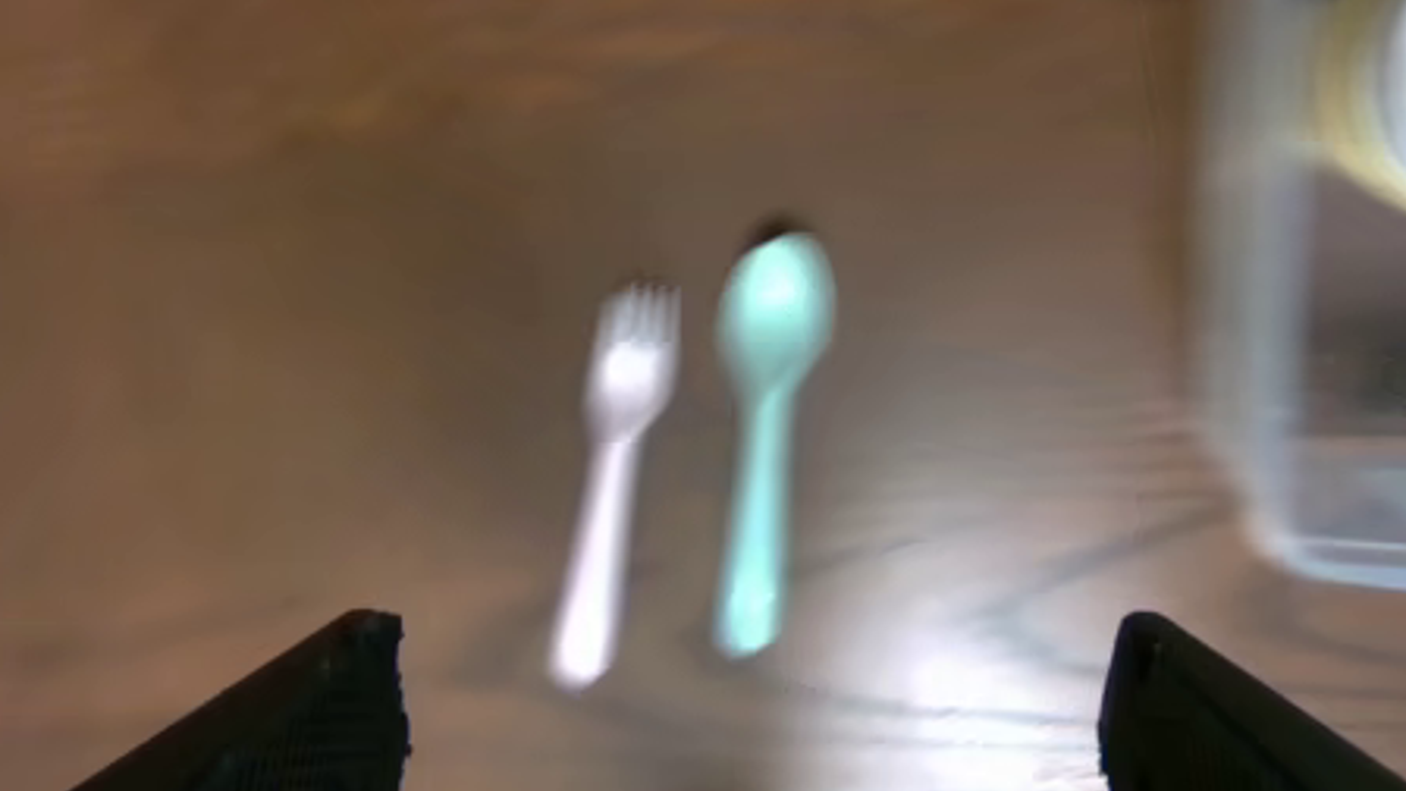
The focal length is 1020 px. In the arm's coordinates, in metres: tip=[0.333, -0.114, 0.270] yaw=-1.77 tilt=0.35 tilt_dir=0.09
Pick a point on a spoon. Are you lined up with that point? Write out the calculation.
Spoon: at (776, 309)
Spot straight below the gripper: (815, 307)
Gap right in the picture ≈ -0.014 m
Gap up in the picture ≈ -0.001 m
Picture right, in the arm's axes = (cos(yaw), sin(yaw)) = (cos(-1.77), sin(-1.77)) = (-0.198, -0.980)
Picture up, in the arm's axes = (-sin(yaw), cos(yaw)) = (0.980, -0.198)
Move = gap right * picture right + gap up * picture up = -0.014 * (-0.198, -0.980) + (-0.001) * (0.980, -0.198) = (0.002, 0.014) m
New position = tip + move = (0.333, -0.114) + (0.002, 0.014) = (0.335, -0.100) m
Distance to move = sqrt(0.002^2 + 0.014^2) = 0.014 m
Lined up (within 0.02 m)? 0.014 < 0.02, so yes
